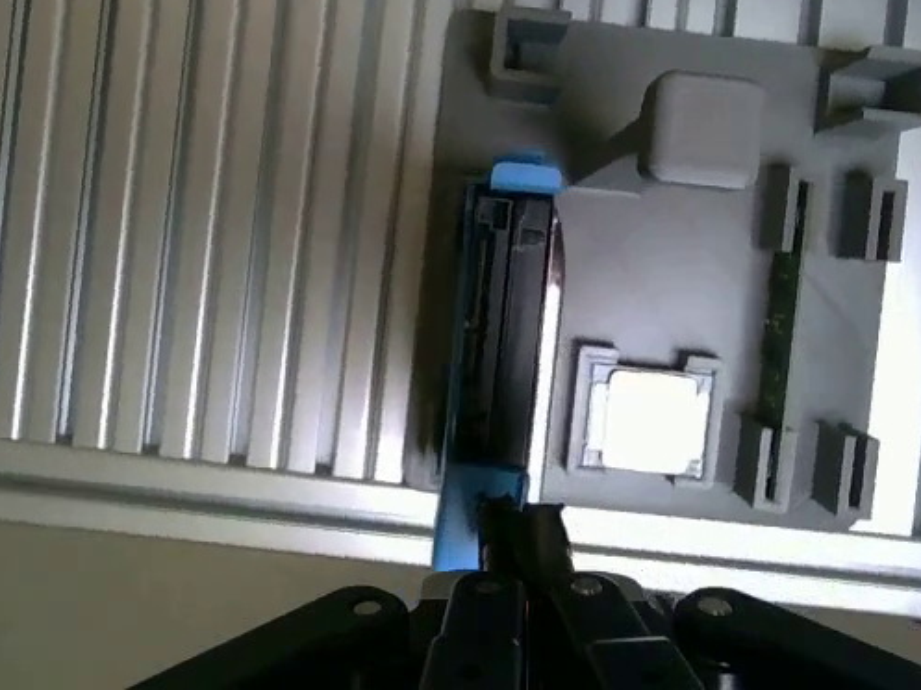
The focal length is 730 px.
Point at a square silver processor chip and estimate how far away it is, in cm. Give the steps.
Pixel: (645, 412)
Edge pixels: (589, 414), (706, 427)
Size in pixels = sqrt((706 - 589)^2 + (427 - 414)^2) = 118 px
Actual size: about 5.1 cm
Depth = focal length * actual size / size in pixels = 730 * 5.1 / 118 = 31.6 cm
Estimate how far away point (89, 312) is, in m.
0.33
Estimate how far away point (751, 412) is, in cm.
32.3
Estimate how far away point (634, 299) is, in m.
0.32
